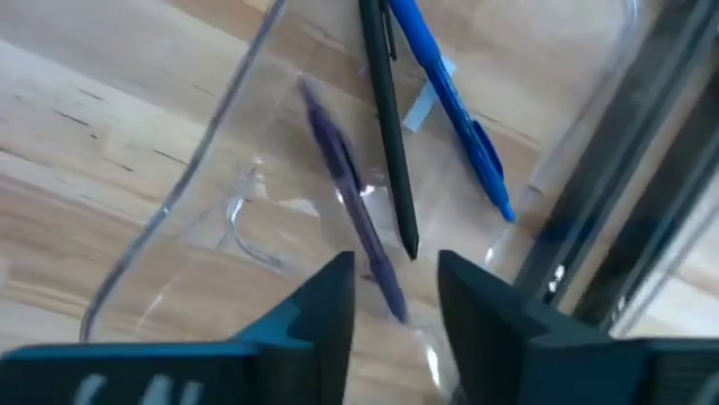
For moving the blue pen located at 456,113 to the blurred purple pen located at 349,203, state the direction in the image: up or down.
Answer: down
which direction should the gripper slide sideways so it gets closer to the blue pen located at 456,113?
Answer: right
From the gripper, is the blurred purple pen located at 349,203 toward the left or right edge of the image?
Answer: left
